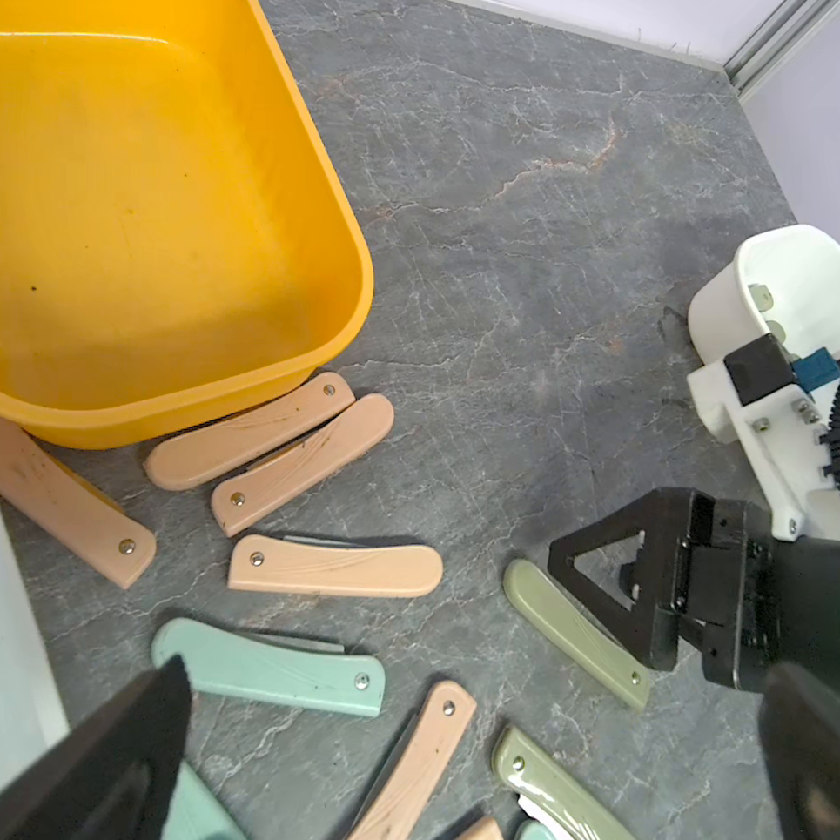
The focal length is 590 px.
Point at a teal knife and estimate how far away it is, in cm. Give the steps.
Location: (283, 670)
Opposite edges: (151, 648), (384, 688)
Size in pixels = √((384 − 151)² + (688 − 648)²) = 236 px
Real size ≈ 9.7 cm
Distance = focal length × real size / size in pixels = 590 × 9.7 / 236 = 24.2 cm
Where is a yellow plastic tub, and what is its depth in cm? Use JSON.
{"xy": [137, 264], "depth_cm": 29.2}
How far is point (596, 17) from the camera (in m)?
0.599
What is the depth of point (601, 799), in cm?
29.2
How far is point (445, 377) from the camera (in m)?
0.347
